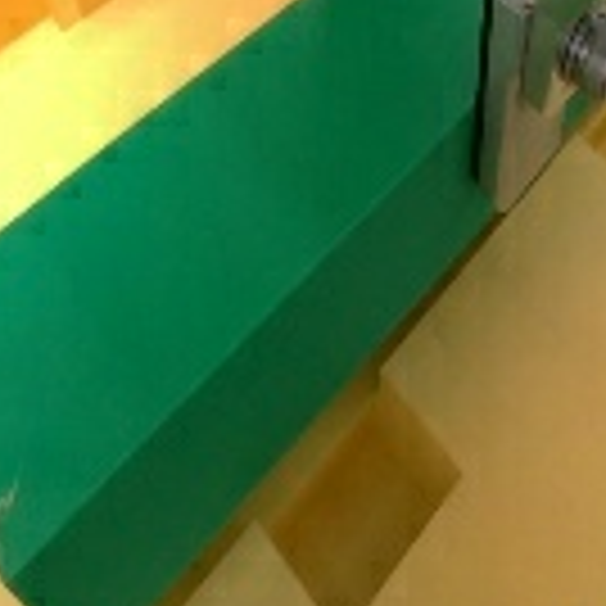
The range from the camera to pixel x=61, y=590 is 10.0 cm.
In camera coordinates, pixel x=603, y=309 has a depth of 14.8 cm.
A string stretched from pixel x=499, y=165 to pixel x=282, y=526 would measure 7.3 cm.
